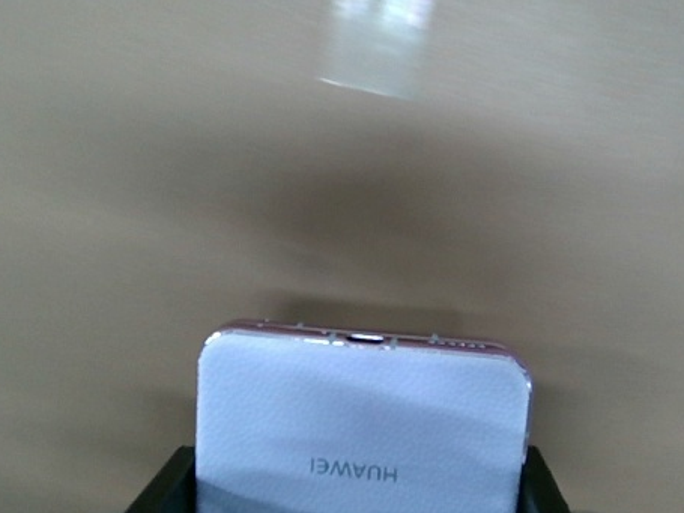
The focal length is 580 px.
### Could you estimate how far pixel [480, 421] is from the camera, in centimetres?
~12.5 centimetres.

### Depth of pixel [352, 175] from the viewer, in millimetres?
~169 millimetres.

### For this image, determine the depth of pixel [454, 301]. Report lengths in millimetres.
~175 millimetres.

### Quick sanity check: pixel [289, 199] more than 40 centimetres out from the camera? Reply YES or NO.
NO.

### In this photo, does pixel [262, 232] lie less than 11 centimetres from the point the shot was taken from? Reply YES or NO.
NO.

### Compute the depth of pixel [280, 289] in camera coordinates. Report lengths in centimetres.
~18.1 centimetres.

